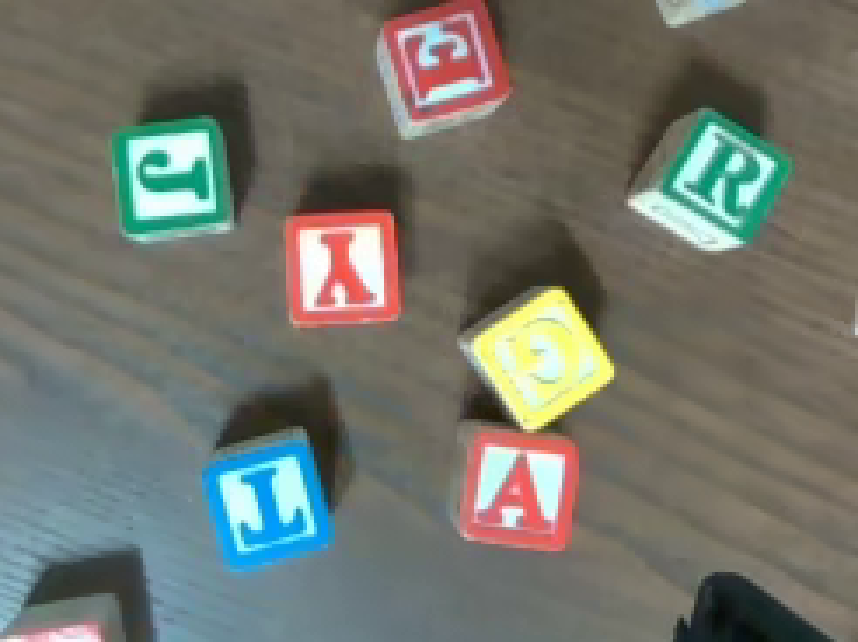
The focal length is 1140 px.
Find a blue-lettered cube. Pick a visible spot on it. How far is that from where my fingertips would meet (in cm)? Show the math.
Where the fingertips would meet: at (296, 639), depth ≈ 9.5 cm
Blue-lettered cube: at (266, 479), depth ≈ 30.9 cm
Ahead = object depth - fingertip depth = 30.9 - 9.5 = 21.4 cm
Right of the fingertips ≈ -1.0 cm
Down from the fingertips ≈ 3.2 cm
Distance = √(ahead² + right² + down²) = √(21.4² + (-1.0)² + 3.2²) = 21.7 cm
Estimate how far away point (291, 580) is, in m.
0.338
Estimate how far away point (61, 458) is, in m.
0.339
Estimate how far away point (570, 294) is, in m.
0.343
